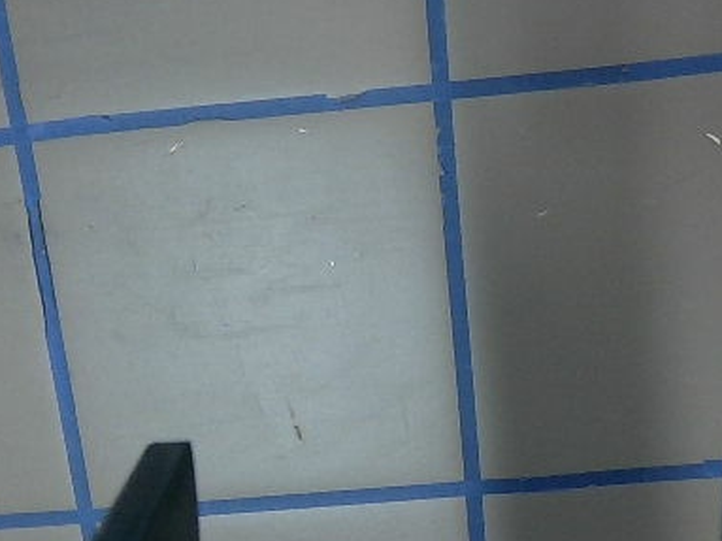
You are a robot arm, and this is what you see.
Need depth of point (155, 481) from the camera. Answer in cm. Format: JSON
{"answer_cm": 13.0}
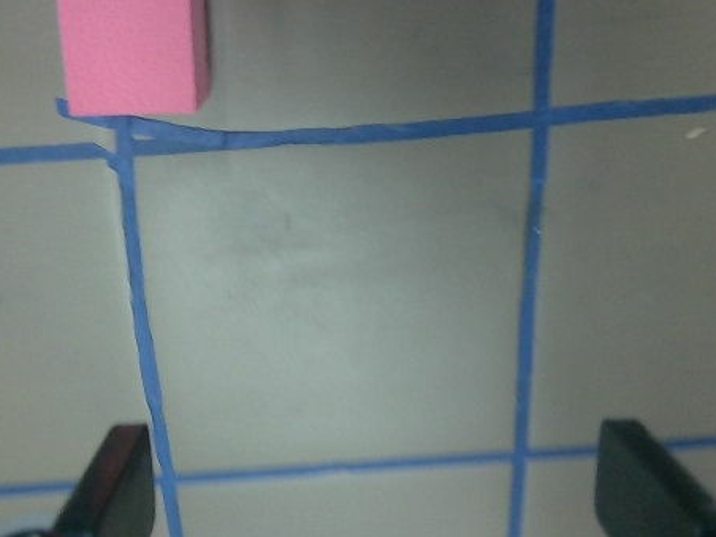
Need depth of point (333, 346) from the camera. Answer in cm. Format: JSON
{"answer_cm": 46.5}
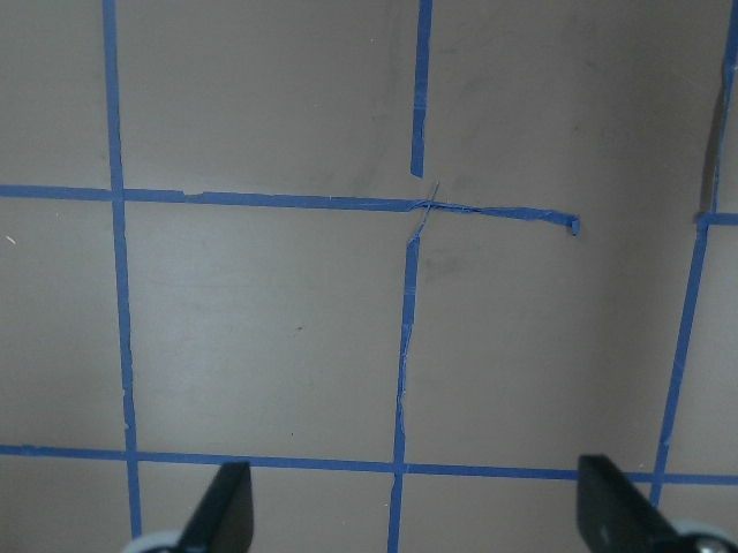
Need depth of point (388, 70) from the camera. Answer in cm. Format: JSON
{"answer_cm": 41.4}
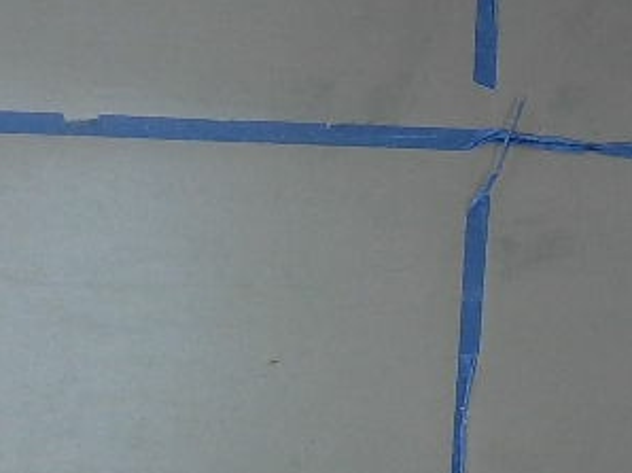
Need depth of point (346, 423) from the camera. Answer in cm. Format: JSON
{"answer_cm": 47.2}
